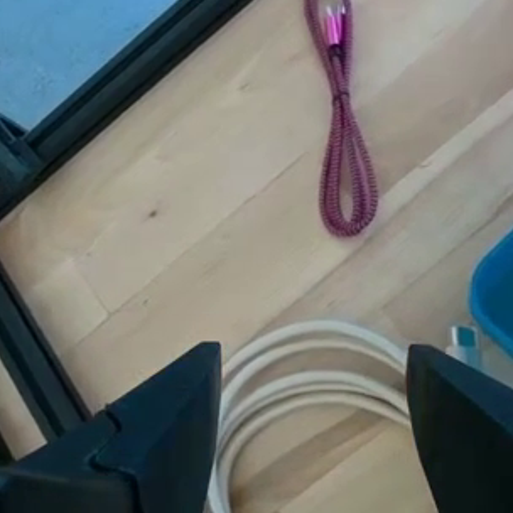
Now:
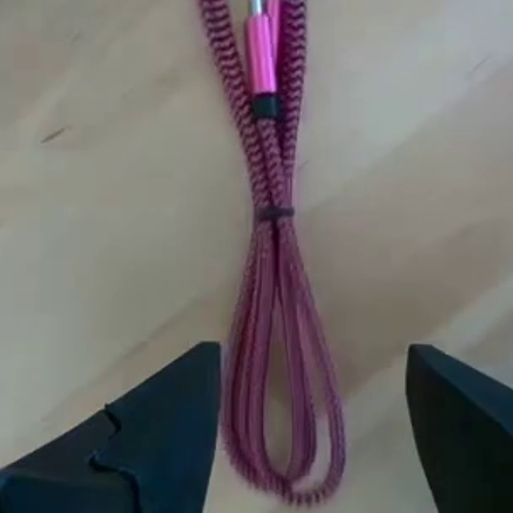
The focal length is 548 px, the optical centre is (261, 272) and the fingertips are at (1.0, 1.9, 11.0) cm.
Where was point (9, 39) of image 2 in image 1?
[227, 52]
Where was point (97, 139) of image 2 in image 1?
[263, 84]
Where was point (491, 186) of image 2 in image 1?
[454, 83]
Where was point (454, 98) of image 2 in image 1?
[429, 46]
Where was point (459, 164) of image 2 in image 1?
[435, 75]
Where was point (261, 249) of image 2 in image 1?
[336, 113]
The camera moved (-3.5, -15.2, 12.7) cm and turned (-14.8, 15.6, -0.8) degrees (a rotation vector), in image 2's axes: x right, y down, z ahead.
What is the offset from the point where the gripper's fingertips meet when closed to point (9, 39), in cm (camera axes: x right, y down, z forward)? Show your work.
Match in image 1: (227, 52)
Lens distortion: small
Corrected for the turn = (227, 52) rotated by (14.8, -15.6, 0.8) degrees = (56, -160)
Shift in y = -160 - 39 = -199 px
Pixels from centre = -160 - 272 = -432 px
Depth = (focal length * move down - pixels from centre * move ahead) / shift = (548 * (-15.2) - (-432) * 12.7) / (-199) = (-8329.6 - (-5486.4)) / (-199) = -2843.2 / (-199) = 14.3 cm
Right of the camera = (x - centre x) * depth / focal length = (9 - 261) * 14.3 / 548 = -6.6 cm
Down from the camera = (y - centre y) * depth / focal length = (39 - 272) * 14.3 / 548 = -6.1 cm
From the fingertips = (right, down, depth) - fingertips = (-6.6, -6.1, 14.3) - (1.0, 1.9, 11.0) = (-7.6, -8.0, 3.3) cm
Between the fingers? no
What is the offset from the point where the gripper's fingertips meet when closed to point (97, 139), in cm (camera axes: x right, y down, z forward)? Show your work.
Match in image 1: (263, 84)
Lens distortion: small
Corrected for the turn = (263, 84) rotated by (14.8, -15.6, 0.8) degrees = (103, -108)
Shift in y = -108 - 139 = -247 px
Pixels from centre = -108 - 272 = -380 px
Depth = (focal length * move down - pixels from centre * move ahead) / shift = (548 * (-15.2) - (-380) * 12.7) / (-247) = (-8329.6 - (-4826)) / (-247) = -3503.6 / (-247) = 14.2 cm
Right of the camera = (x - centre x) * depth / focal length = (97 - 261) * 14.2 / 548 = -4.2 cm
Down from the camera = (y - centre y) * depth / focal length = (139 - 272) * 14.2 / 548 = -3.4 cm
From the fingertips = (right, down, depth) - fingertips = (-4.2, -3.4, 14.2) - (1.0, 1.9, 11.0) = (-5.2, -5.3, 3.2) cm
Between the fingers? no
